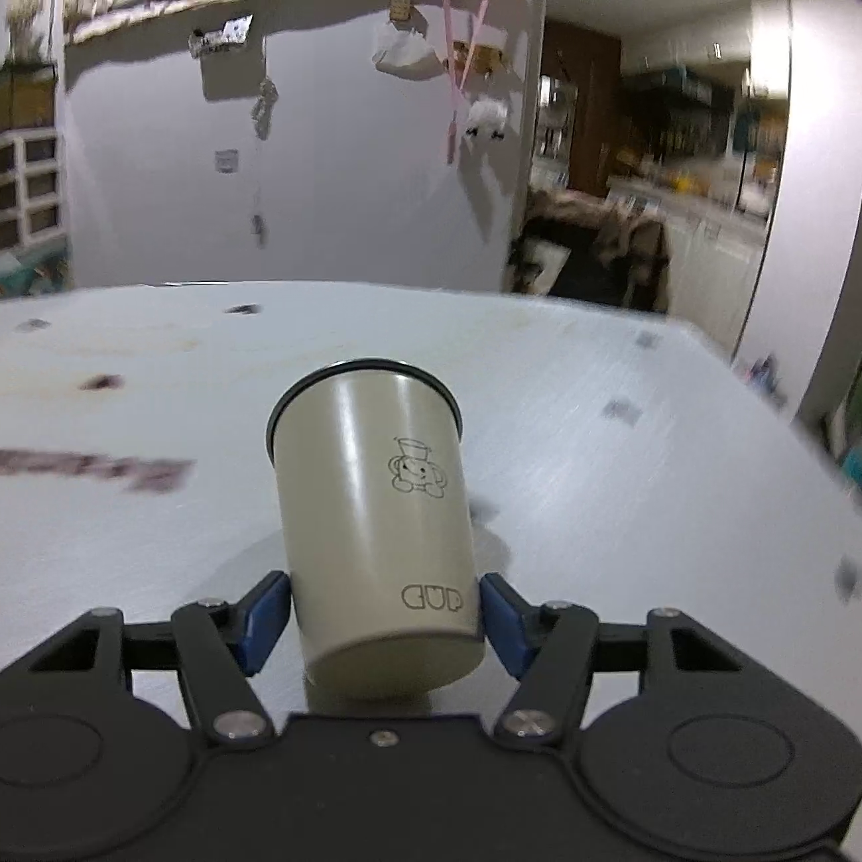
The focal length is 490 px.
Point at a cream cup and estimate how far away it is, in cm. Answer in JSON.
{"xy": [372, 504], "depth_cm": 12.8}
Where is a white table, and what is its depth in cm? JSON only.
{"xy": [47, 531], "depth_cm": 21.2}
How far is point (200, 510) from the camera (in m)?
0.236
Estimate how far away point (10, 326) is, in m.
0.441
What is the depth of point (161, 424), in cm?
29.6
